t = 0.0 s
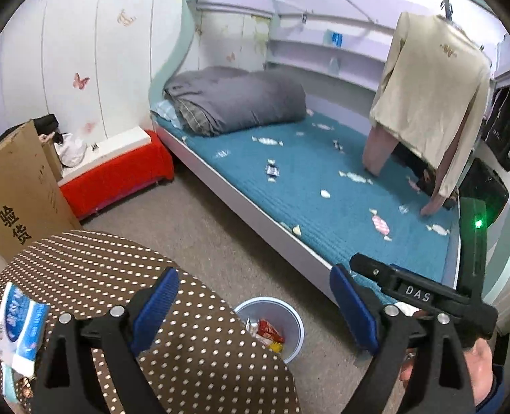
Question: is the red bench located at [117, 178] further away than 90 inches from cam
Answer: No.

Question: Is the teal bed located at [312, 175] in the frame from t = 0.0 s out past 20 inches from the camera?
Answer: Yes.

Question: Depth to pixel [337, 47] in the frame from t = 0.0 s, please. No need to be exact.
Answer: 42 inches.

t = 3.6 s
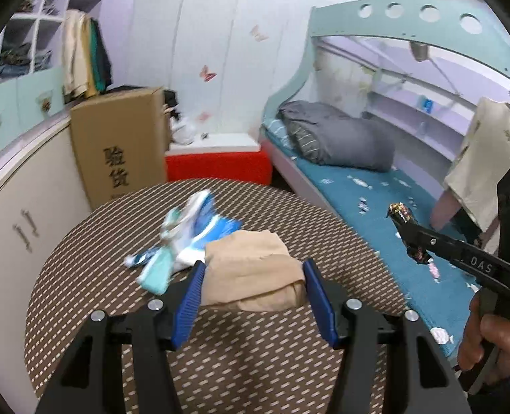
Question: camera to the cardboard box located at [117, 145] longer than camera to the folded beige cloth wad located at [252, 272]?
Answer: Yes.

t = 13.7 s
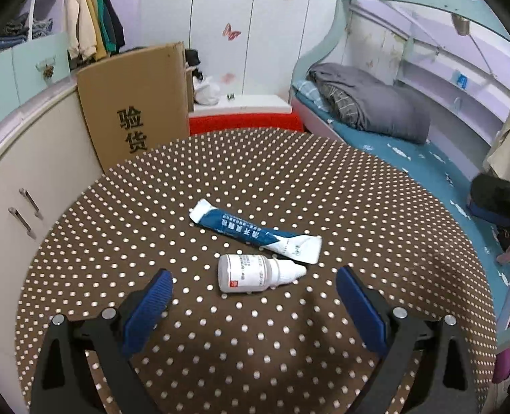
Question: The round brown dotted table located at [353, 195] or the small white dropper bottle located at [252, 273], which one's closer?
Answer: The small white dropper bottle.

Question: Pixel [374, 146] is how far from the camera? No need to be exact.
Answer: 37 inches.

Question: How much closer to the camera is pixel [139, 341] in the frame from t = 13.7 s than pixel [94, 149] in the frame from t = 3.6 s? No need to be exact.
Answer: 26 inches.

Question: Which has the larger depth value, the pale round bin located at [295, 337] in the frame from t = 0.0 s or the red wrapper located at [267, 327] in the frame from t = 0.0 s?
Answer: The red wrapper.

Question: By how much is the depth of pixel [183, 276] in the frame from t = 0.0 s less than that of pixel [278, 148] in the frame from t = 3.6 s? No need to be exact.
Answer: 48 inches.

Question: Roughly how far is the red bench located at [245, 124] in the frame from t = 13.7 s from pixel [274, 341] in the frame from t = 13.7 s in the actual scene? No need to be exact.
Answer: 49 inches.

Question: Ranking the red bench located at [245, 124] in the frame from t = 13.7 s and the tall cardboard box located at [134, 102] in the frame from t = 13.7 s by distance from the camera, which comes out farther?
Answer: The red bench.

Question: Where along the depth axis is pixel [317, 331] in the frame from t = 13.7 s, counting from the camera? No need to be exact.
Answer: 5 inches.

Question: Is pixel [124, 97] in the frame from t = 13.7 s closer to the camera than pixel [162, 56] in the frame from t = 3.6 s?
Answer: Yes.

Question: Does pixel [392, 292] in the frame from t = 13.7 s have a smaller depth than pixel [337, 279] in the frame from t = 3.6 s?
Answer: Yes.

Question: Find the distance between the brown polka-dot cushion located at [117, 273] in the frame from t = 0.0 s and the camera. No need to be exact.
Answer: 8 inches.

